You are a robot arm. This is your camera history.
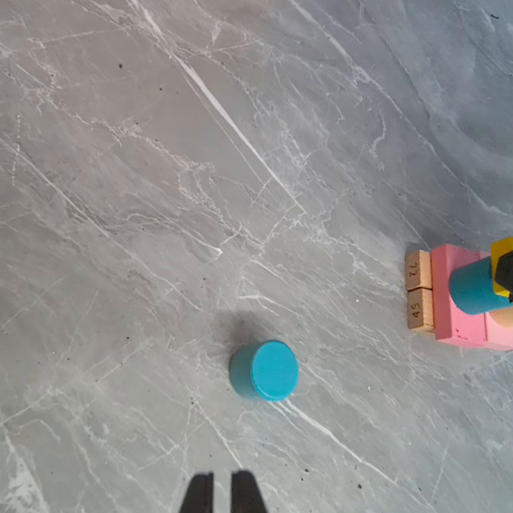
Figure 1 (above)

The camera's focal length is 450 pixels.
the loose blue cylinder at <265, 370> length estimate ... 0.039 metres
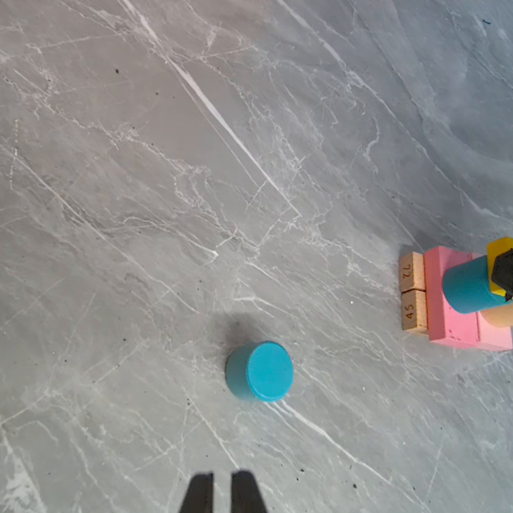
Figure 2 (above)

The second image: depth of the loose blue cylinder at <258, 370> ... 0.235 metres
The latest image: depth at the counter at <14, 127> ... 0.257 metres
